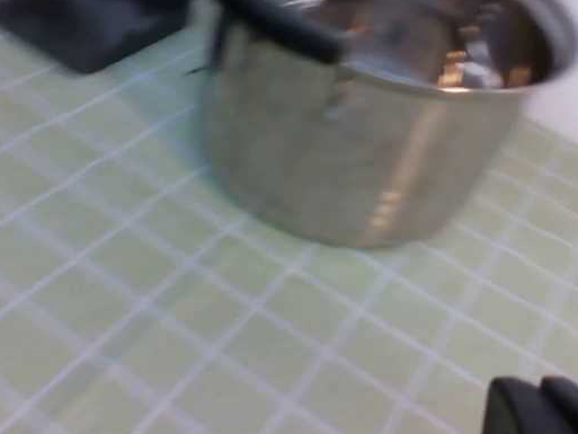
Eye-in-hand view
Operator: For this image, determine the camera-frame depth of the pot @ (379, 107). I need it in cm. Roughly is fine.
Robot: 36 cm
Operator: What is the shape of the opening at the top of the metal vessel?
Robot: Round.
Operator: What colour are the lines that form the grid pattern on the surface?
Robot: The lines of the grid pattern are white.
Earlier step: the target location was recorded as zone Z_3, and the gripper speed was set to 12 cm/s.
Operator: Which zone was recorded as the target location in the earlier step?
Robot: The target location was recorded as zone Z_3.
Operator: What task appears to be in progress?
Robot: Possibly handling or moving cookware.
